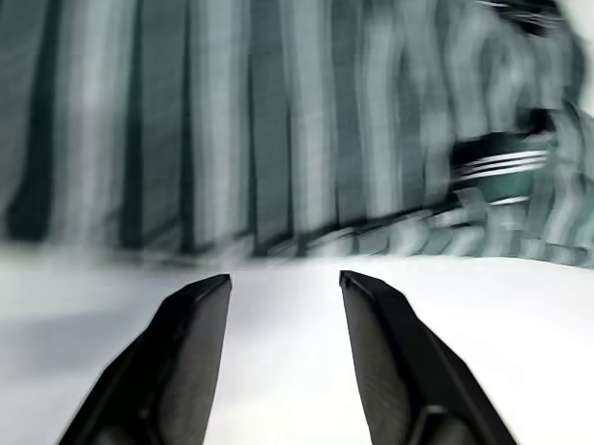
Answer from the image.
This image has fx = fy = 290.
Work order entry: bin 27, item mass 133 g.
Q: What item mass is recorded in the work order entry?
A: The recorded item mass is 133 g.
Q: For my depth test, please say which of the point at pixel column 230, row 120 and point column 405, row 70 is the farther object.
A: Point column 405, row 70.
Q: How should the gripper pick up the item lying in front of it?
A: It should pinch a loose fold of the fabric gently and lift it slowly.
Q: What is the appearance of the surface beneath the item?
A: The surface is plain and white.
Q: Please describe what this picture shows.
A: The picture shows a blurry view of dark green and pale grey striped fabric, with a dark green patch bearing white stripes at the right, lying on a white surface in front of two black gripper fingers.
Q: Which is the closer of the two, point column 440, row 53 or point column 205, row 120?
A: Point column 205, row 120.
